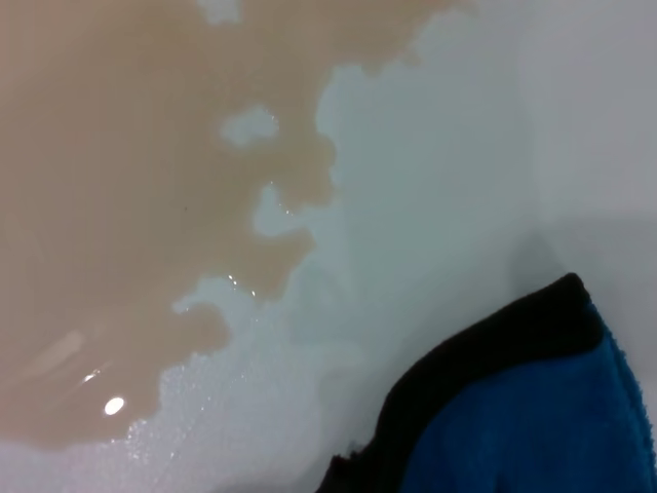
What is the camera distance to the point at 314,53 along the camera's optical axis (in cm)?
18.5

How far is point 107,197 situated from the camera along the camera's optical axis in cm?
17.8

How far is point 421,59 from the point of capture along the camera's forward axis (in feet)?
0.609

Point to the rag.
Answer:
[534, 421]

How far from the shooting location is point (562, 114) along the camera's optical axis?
7.24 inches

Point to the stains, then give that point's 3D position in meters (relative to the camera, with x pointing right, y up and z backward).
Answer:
[134,205], at (-0.057, 0.012, -0.178)

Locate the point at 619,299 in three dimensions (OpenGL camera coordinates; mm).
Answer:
(80, -14, -177)

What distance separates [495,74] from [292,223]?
0.075 meters

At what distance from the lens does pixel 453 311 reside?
17.6 cm

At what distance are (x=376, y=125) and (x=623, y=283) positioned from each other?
8.4cm

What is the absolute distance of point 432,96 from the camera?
184 mm

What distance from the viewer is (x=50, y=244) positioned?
17.6 centimetres

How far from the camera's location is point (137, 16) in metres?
0.186

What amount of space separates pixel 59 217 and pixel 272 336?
0.227 ft

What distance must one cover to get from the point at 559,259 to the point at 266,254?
0.084m

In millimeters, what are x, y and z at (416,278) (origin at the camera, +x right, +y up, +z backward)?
(23, -9, -177)
